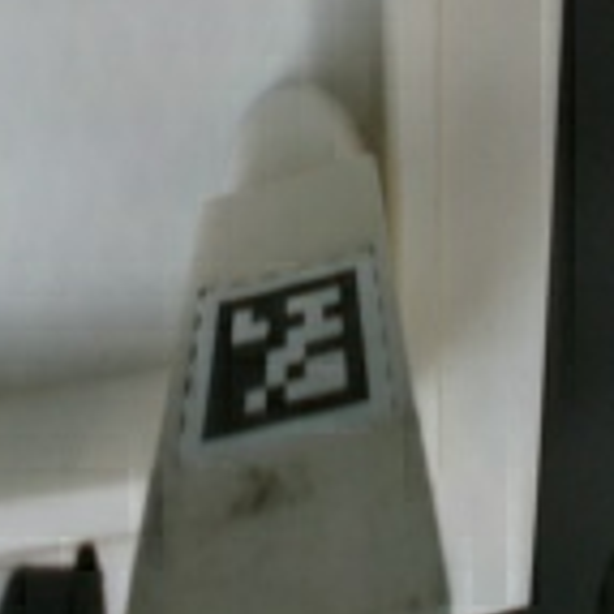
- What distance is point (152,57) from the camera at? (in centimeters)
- Looks like 13.9 centimeters.
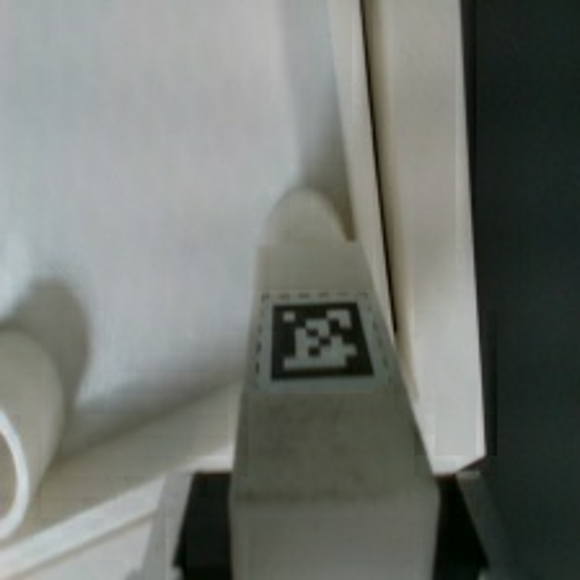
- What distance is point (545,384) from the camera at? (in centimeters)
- Looks like 16.4 centimeters.
